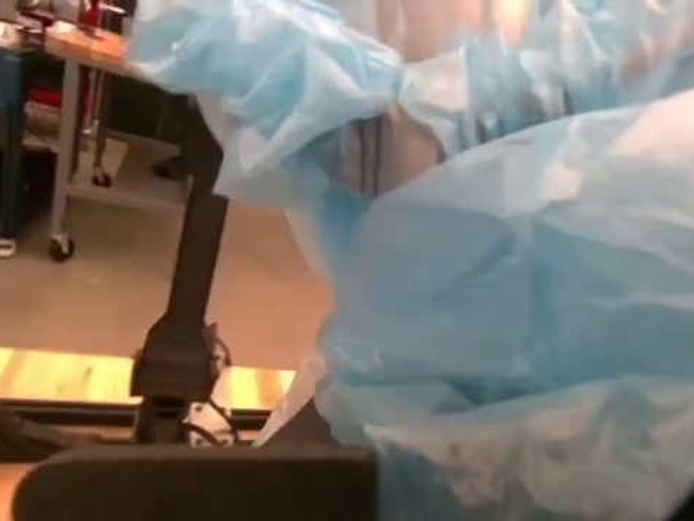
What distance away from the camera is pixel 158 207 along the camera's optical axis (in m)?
2.282

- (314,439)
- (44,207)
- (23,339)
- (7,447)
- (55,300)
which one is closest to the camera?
(314,439)

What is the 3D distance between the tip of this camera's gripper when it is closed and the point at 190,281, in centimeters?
40.0

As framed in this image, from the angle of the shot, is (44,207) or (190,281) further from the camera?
(44,207)

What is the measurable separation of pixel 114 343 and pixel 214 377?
4.909 feet

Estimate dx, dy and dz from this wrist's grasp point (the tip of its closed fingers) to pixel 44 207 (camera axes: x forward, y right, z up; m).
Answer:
(2.416, -1.670, 0.308)

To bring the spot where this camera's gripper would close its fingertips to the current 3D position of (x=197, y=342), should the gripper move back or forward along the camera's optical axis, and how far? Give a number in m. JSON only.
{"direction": "forward", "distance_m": 0.378}

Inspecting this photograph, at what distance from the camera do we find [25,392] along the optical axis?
21.92 inches

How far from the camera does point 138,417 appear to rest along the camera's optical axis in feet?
1.759

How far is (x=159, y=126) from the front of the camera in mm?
3051

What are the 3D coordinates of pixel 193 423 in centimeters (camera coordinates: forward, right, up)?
(55.7, -18.5, -19.5)

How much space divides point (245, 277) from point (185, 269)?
2226 millimetres

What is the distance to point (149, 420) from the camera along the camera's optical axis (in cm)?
51.7

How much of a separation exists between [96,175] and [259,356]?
1.336 metres

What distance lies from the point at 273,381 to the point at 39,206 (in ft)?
7.982

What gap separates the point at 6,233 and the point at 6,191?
184 mm

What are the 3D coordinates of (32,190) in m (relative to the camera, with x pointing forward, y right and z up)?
(2.567, -1.754, 0.391)

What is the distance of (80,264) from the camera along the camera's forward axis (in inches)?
85.76

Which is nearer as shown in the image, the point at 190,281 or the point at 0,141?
the point at 190,281

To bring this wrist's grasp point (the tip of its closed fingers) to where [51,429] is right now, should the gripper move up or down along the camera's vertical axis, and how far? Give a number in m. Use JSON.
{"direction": "down", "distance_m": 0.162}

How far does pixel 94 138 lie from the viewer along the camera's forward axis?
108.37 inches

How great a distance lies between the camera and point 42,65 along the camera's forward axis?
203.2 cm

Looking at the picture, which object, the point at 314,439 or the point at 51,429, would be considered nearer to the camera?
the point at 314,439

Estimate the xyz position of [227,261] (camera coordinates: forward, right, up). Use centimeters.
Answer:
(276.4, -70.8, -0.5)

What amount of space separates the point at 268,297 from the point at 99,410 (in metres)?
1.994

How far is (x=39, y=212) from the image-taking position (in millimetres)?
2463

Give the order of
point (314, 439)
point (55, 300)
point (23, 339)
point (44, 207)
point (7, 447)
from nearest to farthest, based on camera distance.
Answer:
point (314, 439) → point (7, 447) → point (23, 339) → point (55, 300) → point (44, 207)
